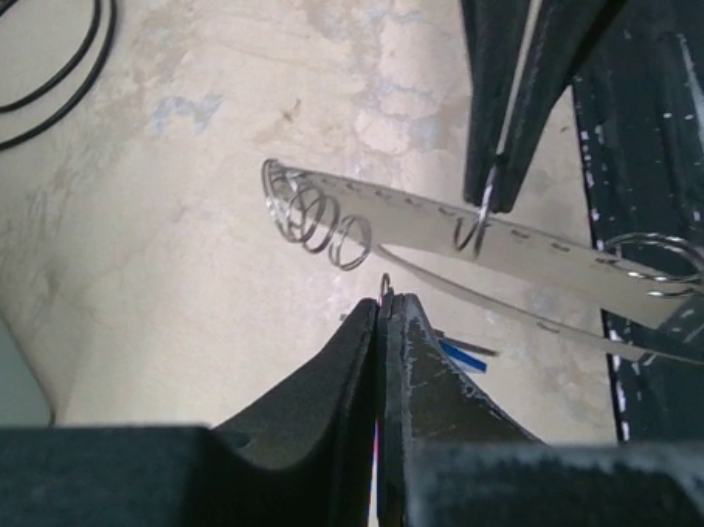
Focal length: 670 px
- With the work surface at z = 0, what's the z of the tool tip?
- about 18.9 cm
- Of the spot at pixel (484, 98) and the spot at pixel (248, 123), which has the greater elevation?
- the spot at pixel (484, 98)
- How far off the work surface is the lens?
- about 32.4 cm
